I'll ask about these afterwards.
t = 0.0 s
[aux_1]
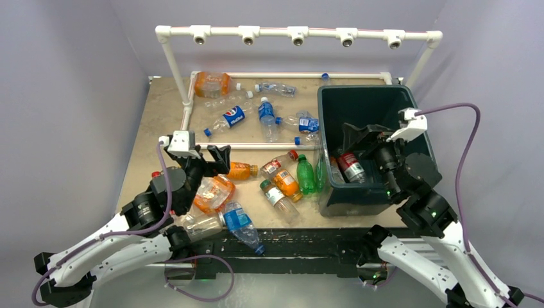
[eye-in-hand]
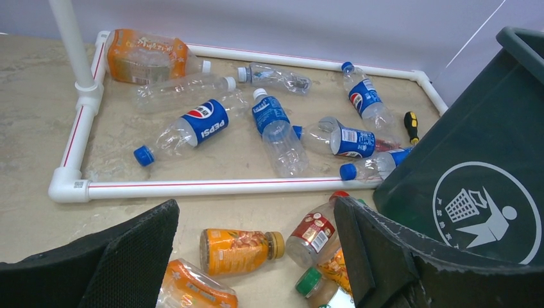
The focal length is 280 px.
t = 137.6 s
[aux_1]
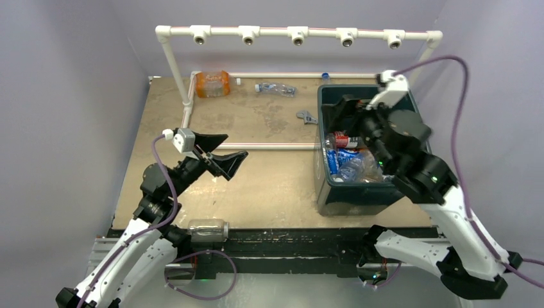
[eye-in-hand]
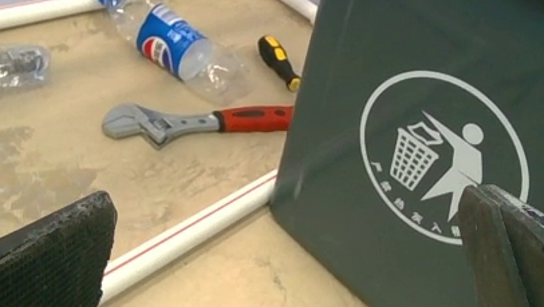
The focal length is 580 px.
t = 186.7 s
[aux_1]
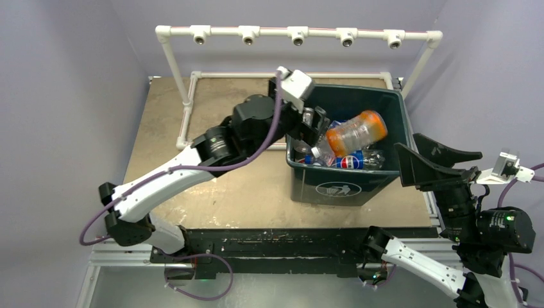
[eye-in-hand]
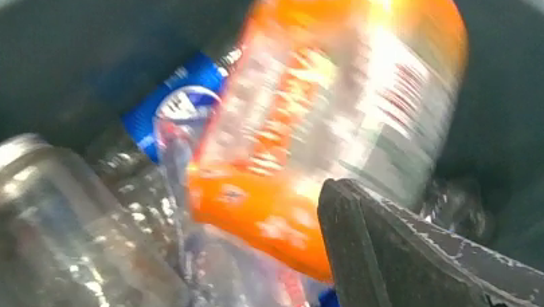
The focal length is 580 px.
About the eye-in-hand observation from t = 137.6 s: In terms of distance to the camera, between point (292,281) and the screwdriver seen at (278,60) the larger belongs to the screwdriver seen at (278,60).
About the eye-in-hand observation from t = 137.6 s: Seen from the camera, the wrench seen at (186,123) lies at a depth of 0.640 m.
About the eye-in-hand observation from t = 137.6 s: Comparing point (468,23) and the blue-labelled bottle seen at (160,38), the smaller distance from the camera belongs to point (468,23).
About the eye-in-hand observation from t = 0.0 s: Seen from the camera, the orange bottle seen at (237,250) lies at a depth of 0.368 m.
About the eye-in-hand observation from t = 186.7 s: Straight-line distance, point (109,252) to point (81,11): 0.132 m.
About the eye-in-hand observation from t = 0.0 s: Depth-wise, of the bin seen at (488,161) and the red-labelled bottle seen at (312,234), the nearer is the bin.
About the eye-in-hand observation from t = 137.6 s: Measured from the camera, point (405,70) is 0.384 m away.
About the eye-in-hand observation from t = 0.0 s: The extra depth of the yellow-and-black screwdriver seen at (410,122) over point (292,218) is 0.219 m.
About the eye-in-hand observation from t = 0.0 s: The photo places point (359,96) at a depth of 0.692 m.
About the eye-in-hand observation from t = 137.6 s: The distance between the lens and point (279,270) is 0.540 m.
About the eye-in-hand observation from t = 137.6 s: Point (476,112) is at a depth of 0.359 m.
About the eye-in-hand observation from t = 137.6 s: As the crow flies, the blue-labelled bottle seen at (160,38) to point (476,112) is 0.445 m.
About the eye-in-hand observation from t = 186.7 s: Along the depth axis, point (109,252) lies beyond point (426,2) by 0.086 m.
